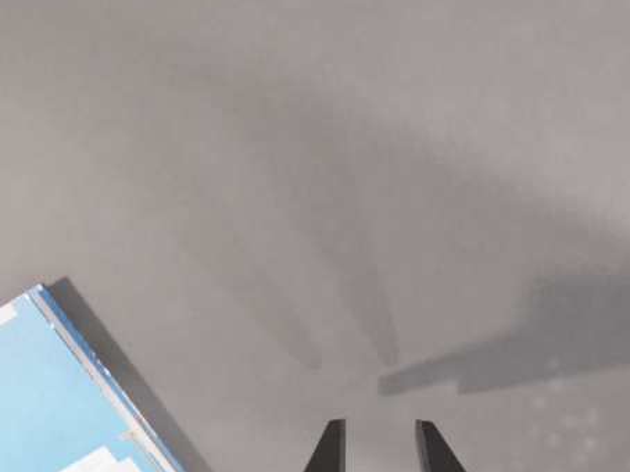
<question>What lateral offset do the fingertips have to make up to be aligned with the surface at (233, 35)?
Options: 4.1 cm to the right | 4.1 cm to the left</question>
<answer>4.1 cm to the left</answer>
<question>What lateral offset do the fingertips have to make up to be aligned with the surface at (172, 367)?
Options: 6.4 cm to the right | 6.4 cm to the left</question>
<answer>6.4 cm to the left</answer>
<question>What lateral offset do the fingertips have to make up to be aligned with the surface at (353, 10)? [cm]</question>
<answer>0.8 cm to the left</answer>
